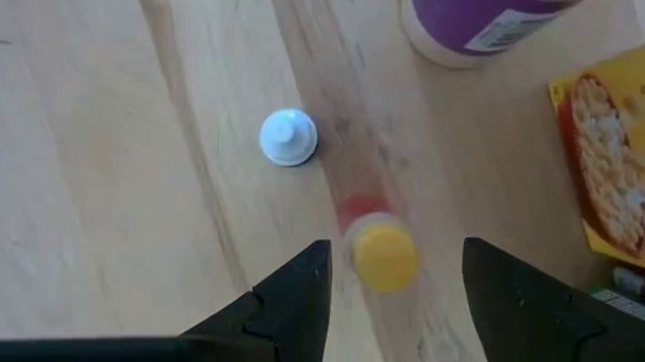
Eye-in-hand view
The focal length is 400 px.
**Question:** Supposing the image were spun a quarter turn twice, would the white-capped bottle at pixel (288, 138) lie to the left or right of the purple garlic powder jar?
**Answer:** right

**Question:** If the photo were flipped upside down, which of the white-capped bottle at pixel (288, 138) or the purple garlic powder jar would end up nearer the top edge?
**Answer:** the white-capped bottle

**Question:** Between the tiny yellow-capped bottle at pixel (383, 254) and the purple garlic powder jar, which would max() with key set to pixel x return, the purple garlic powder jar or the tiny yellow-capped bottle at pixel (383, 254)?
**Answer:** the purple garlic powder jar

